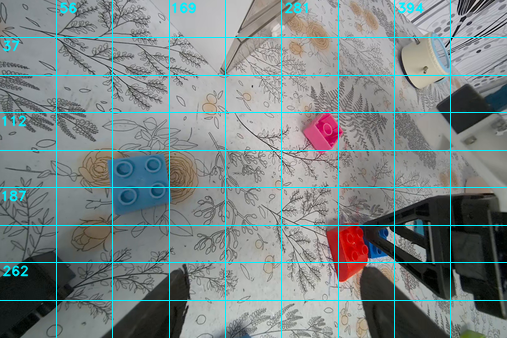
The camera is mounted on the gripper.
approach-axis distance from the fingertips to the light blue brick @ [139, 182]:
2.0 inches
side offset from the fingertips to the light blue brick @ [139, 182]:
Left: 3.3 inches
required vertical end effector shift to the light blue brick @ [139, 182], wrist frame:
Up: 0.5 inches
